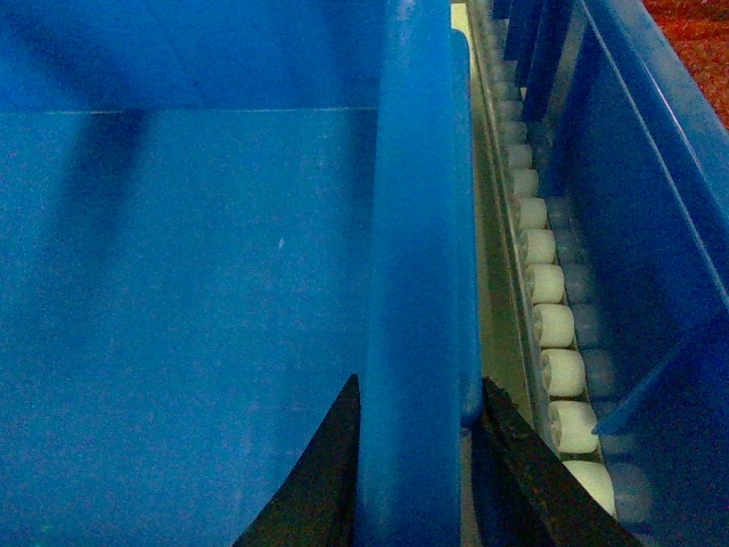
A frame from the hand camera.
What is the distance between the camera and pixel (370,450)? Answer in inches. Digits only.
2.8

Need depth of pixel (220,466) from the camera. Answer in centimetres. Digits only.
21.3

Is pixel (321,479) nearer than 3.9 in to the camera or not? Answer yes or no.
yes

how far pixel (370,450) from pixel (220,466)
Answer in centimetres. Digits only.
16.9

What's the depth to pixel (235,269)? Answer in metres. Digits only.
0.256

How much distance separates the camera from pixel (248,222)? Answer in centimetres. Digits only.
26.6

